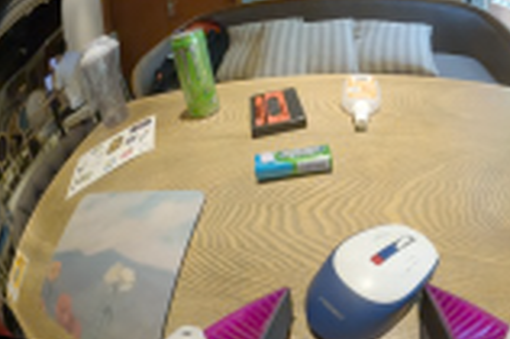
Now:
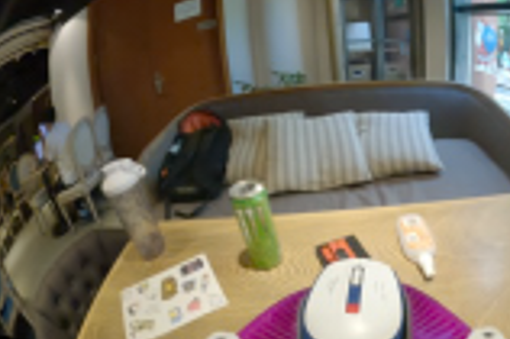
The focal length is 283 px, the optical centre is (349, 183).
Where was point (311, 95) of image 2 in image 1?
[312, 3]
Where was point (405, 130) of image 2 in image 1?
[402, 38]
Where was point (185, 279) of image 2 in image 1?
[130, 135]
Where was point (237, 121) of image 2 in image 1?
[236, 27]
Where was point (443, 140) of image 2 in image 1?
[444, 54]
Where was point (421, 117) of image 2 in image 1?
[422, 30]
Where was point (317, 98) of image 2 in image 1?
[318, 6]
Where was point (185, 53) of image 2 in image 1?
out of view
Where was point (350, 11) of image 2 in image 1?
out of view
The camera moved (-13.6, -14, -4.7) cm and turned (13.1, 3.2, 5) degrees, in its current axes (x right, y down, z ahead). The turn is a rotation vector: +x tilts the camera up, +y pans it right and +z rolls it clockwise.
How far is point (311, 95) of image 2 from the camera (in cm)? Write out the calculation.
Same point in image 1: (312, 3)
Lens distortion: too large to triangulate
Estimated depth ≈ 144.4 cm
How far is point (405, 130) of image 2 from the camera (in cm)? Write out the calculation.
Same point in image 1: (402, 38)
Lens distortion: too large to triangulate
Estimated depth ≈ 127.5 cm
